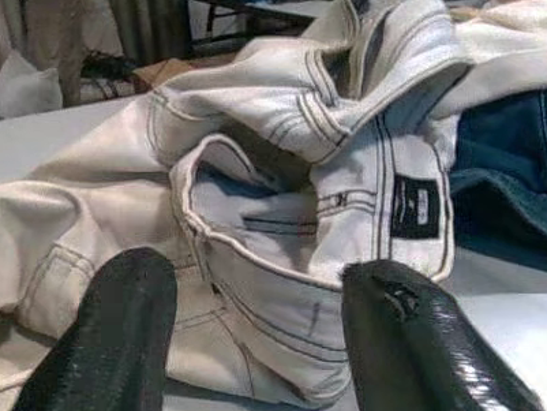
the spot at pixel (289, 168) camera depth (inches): 12.9
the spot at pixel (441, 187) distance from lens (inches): 11.7
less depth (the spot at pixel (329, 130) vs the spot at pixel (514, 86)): spot at pixel (329, 130)
